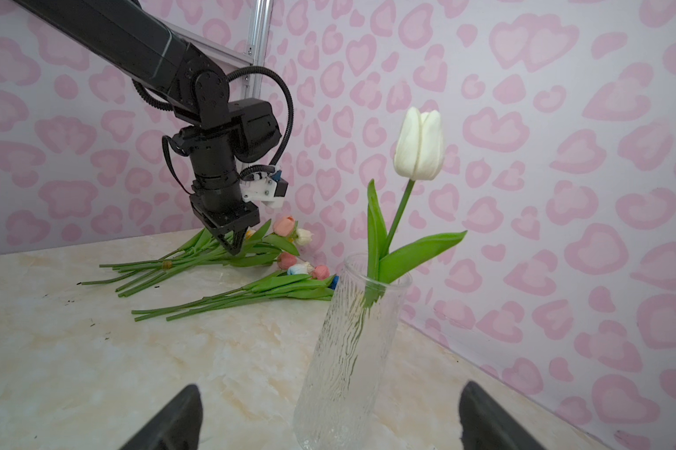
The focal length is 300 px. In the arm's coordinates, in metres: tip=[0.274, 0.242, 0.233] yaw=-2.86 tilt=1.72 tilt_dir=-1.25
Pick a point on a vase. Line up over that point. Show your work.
Vase: pixel (338, 394)
Spot straight below the gripper: below the image
Error right in the image ≈ 0.045 m
Error up in the image ≈ 0.152 m
Image right, in the arm's axes = (cos(yaw), sin(yaw)) = (cos(-2.86), sin(-2.86)) = (-0.961, -0.278)
Image up, in the arm's axes = (-sin(yaw), cos(yaw)) = (0.278, -0.961)
Move = error right * image right + error up * image up = 0.045 * (-0.961, -0.278) + 0.152 * (0.278, -0.961) = (-0.001, -0.159) m
New position = tip + move = (0.274, 0.242) + (-0.001, -0.159) = (0.273, 0.083) m
Length of the move = sqrt((-0.001)^2 + (-0.159)^2) = 0.159 m
Lined up already (within 0.02 m)? 0.159 >= 0.02, so no
